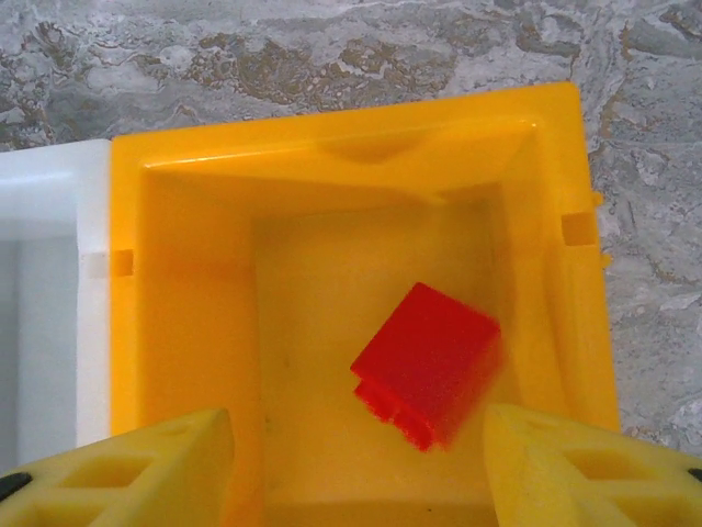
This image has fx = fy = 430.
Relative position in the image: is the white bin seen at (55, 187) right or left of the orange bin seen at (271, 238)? Left
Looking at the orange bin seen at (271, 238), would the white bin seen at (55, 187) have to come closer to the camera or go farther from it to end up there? Farther
